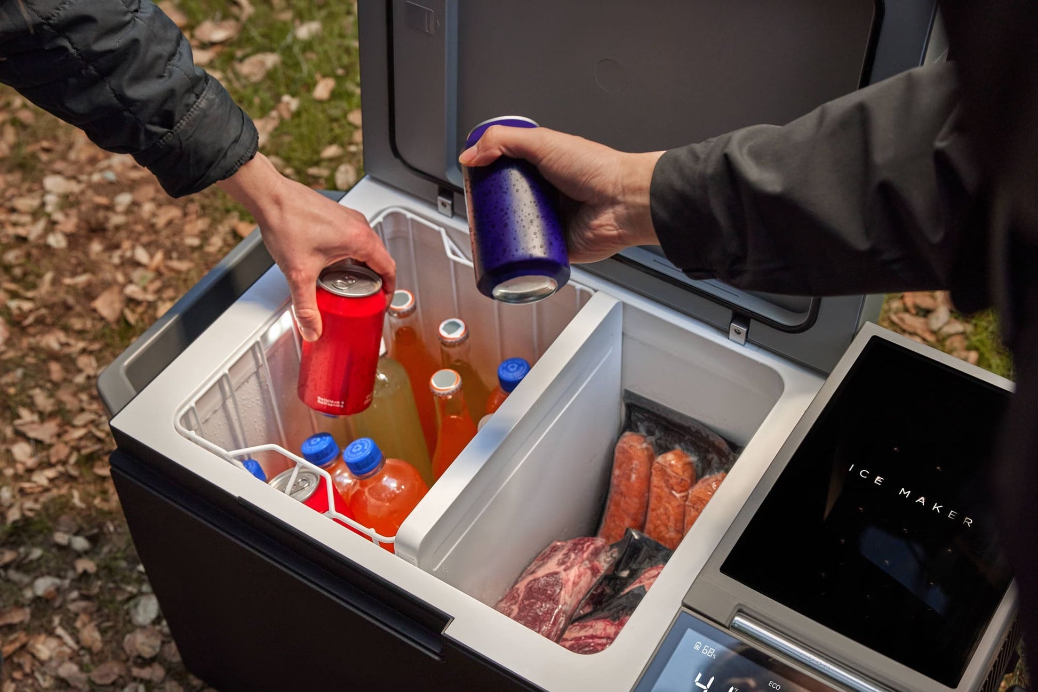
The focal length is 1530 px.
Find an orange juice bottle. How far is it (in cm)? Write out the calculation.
Position in the image: (412, 359)
Endpoints: (398, 290), (431, 452)
Size in the image = sqrt((431 - 398)^2 + (452 - 290)^2) = 165 px
Actual size: about 13.9 cm
Distance = focal length * actual size / size in the image = 1530 * 13.9 / 165 = 128.9 cm
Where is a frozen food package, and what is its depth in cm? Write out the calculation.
Position in the image: (615, 595)
Endpoints: (575, 652), (654, 540)
Size in the image = sqrt((654 - 575)^2 + (652 - 540)^2) = 137 px
Actual size: about 9.8 cm
Distance = focal length * actual size / size in the image = 1530 * 9.8 / 137 = 109.4 cm
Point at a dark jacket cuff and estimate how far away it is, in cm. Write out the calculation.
Position in the image: (683, 211)
Endpoints: (672, 150), (694, 278)
Size in the image = sqrt((694 - 672)^2 + (278 - 150)^2) = 130 px
Actual size: about 8.6 cm
Distance = focal length * actual size / size in the image = 1530 * 8.6 / 130 = 101.2 cm
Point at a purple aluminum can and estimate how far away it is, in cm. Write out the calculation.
Position in the image: (514, 225)
Endpoints: (493, 119), (531, 302)
Size in the image = sqrt((531 - 493)^2 + (302 - 119)^2) = 187 px
Actual size: about 12.3 cm
Distance = focal length * actual size / size in the image = 1530 * 12.3 / 187 = 100.6 cm
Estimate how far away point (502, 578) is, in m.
1.147
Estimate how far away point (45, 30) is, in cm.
100.6
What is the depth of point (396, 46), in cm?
114.8
